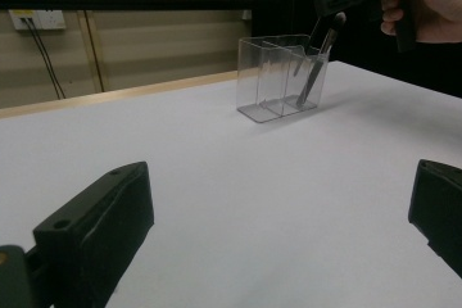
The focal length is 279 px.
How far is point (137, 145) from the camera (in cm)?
31.5
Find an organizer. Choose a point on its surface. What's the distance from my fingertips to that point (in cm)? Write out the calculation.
Where the fingertips would meet: at (277, 172), depth ≈ 11.4 cm
Organizer: at (267, 83), depth ≈ 35.7 cm
Forward = object depth - fingertip depth = 35.7 - 11.4 = 24.3 cm
Right of the fingertips ≈ 0.9 cm
Down from the fingertips ≈ -9.8 cm
Distance = √(forward² + right² + down²) = √(24.3² + 0.9² + (-9.8)²) = 26.2 cm
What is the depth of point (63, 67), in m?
1.244
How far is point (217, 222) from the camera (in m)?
0.227
